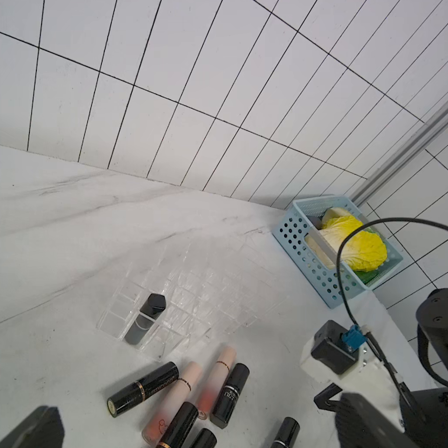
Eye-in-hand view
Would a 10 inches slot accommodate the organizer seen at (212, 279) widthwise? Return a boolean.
True

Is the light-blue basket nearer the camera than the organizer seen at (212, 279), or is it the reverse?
In the comparison between the light-blue basket and the organizer seen at (212, 279), the closer to the camera is the organizer.

